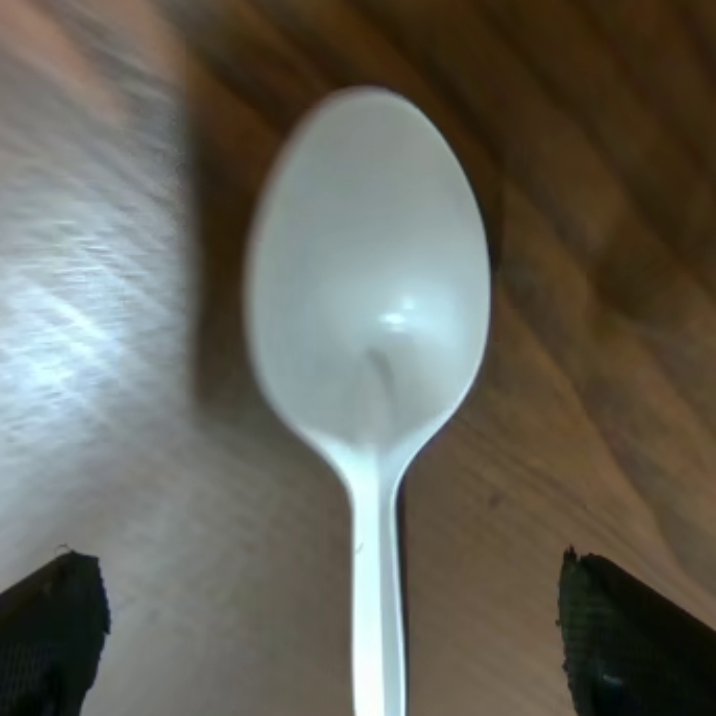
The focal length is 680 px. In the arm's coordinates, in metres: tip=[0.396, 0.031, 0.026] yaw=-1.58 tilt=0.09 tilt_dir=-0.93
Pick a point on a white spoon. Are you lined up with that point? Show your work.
White spoon: pixel (368, 270)
Spot straight below the gripper: (306, 452)
Gap right in the picture ≈ 0.010 m
Gap up in the picture ≈ 0.037 m
Picture right, in the arm's axes = (cos(yaw), sin(yaw)) = (cos(-1.58), sin(-1.58)) = (-0.009, -1.000)
Picture up, in the arm's axes = (-sin(yaw), cos(yaw)) = (1.000, -0.009)
Move = gap right × picture right + gap up × picture up = 0.010 × (-0.009, -1.000) + 0.037 × (1.000, -0.009) = (0.037, -0.010) m
New position = tip + move = (0.396, 0.031) + (0.037, -0.010) = (0.433, 0.021) m
Distance to move = √(0.037² + (-0.010)²) = 0.038 m
Lined up (within 0.02 m)? 0.038 ≥ 0.02, so no
